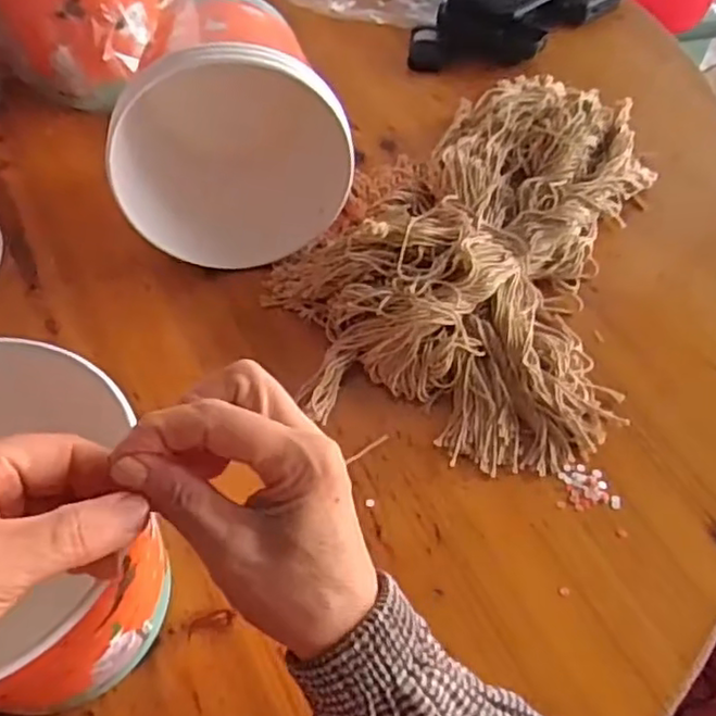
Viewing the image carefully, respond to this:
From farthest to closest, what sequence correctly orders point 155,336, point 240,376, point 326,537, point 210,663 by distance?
point 155,336 → point 210,663 → point 240,376 → point 326,537

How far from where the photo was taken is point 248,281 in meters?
0.55

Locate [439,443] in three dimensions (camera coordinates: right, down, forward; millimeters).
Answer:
(54, 57, 468)

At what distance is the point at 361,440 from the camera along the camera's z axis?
18.50 inches

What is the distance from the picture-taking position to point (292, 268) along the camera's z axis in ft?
1.77

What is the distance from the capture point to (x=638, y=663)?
0.39 m

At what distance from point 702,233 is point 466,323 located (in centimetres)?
24.2

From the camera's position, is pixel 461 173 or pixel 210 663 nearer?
pixel 210 663

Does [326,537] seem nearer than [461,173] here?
Yes

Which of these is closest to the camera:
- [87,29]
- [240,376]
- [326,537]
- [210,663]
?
[326,537]

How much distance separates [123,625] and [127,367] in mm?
226

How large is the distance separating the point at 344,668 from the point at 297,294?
0.32 metres

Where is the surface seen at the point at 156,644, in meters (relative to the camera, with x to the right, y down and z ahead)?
(-0.113, 0.162, 0.390)

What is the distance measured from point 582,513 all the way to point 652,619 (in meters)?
0.07

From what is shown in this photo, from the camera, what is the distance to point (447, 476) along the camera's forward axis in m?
0.46

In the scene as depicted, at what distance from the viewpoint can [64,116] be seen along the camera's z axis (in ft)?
2.24

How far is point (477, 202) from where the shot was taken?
53.9cm

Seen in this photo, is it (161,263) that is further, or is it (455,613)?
(161,263)

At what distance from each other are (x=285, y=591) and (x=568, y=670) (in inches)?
8.66

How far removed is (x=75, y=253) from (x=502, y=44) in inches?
18.74

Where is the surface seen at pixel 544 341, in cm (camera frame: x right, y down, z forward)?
(12.9, -1.1, 49.0)

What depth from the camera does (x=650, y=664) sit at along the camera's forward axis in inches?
15.26

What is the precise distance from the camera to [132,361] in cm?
51.5
